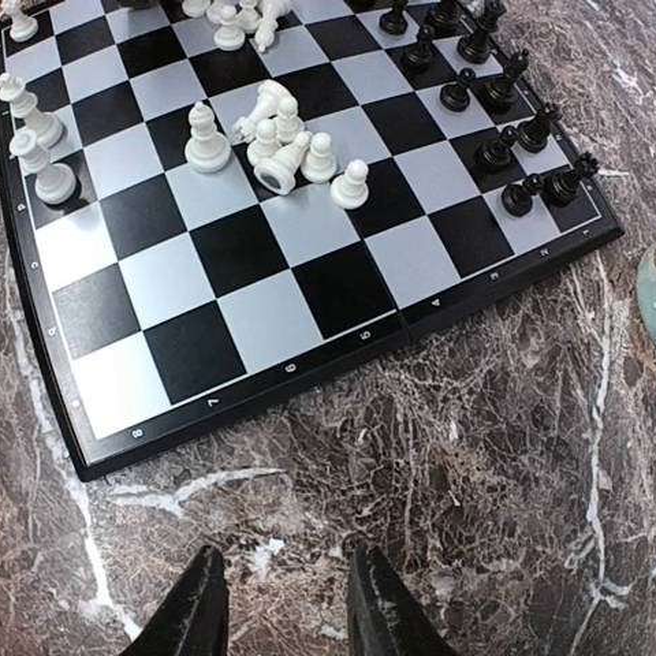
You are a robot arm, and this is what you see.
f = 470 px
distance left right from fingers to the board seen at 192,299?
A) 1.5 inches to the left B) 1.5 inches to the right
A
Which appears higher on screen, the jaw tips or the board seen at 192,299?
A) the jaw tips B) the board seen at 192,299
B
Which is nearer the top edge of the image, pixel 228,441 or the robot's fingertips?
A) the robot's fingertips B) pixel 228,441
B
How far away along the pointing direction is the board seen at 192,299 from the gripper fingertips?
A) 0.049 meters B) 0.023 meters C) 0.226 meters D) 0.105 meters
D
